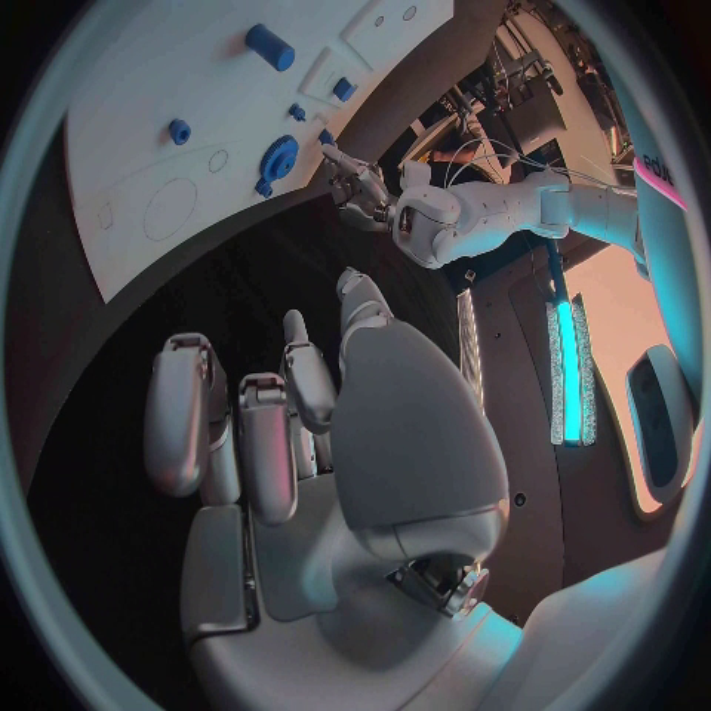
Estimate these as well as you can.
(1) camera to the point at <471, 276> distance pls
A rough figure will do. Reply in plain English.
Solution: In camera coordinates, the point at <471, 276> has a depth of 2.41 meters.
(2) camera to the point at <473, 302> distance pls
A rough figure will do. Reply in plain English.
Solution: In camera coordinates, the point at <473, 302> has a depth of 2.31 meters.
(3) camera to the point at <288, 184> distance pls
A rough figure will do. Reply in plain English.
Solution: In camera coordinates, the point at <288, 184> has a depth of 0.31 meters.
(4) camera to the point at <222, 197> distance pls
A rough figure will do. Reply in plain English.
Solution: In camera coordinates, the point at <222, 197> has a depth of 0.19 meters.
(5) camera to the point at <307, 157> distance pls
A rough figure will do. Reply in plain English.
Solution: In camera coordinates, the point at <307, 157> has a depth of 0.28 meters.
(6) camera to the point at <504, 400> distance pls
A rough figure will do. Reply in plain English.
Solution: In camera coordinates, the point at <504, 400> has a depth of 1.33 meters.
